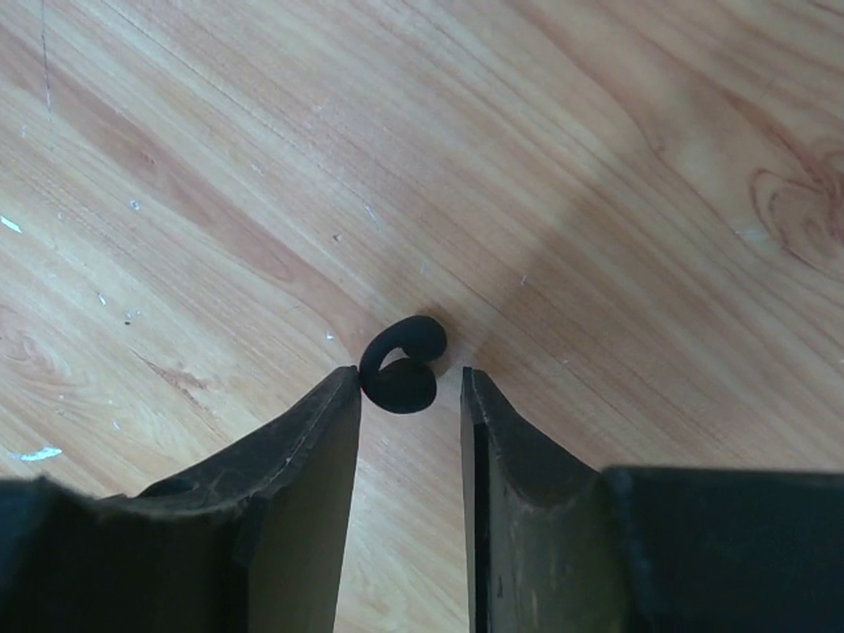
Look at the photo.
Operator: Determine the physical width of the black earbud at (397, 385).
[1] 1.9cm [2] 3.0cm [3] 4.7cm
Robot: 1
Operator: How long is the black earbud at (397, 385), as best you can tell?
[1] 5.7cm [2] 2.7cm [3] 1.3cm
Robot: 2
